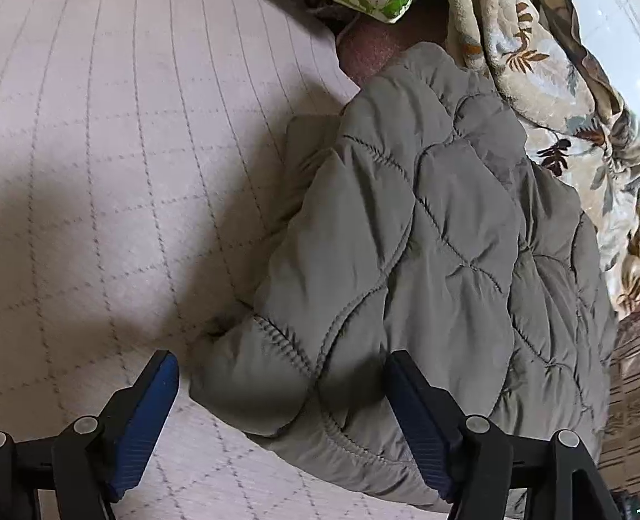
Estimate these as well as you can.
> camera to the surface at x=240, y=253 distance pls
Reply in plain English.
The camera depth at the surface at x=240, y=253 is 192 mm.
> Is the camera closer to the jacket @ x=428, y=276 than to the surface at x=505, y=272?
Yes.
> What's the camera depth reading for the surface at x=449, y=465? Reply in plain English.
The distance between the lens and the surface at x=449, y=465 is 65 mm.
> Need depth of the surface at x=307, y=207 from the camera. Reply in plain English.
From where the picture was taken, the surface at x=307, y=207 is about 134 mm away.
> What depth does the camera see the surface at x=62, y=200 at? Reply in plain English.
The range from the camera to the surface at x=62, y=200 is 137 mm.
> Could you estimate how far the surface at x=291, y=82 is from the camera? Reply in plain English.
The camera depth at the surface at x=291, y=82 is 299 mm.
> Quick one: depth of the surface at x=262, y=381? Reply in plain English.
The image puts the surface at x=262, y=381 at a depth of 104 mm.
> Not the pixel distance, the real one: how far is the surface at x=262, y=381 from the jacket @ x=428, y=276? Reply in plain English.
Straight-line distance, the surface at x=262, y=381 to the jacket @ x=428, y=276: 80 mm.
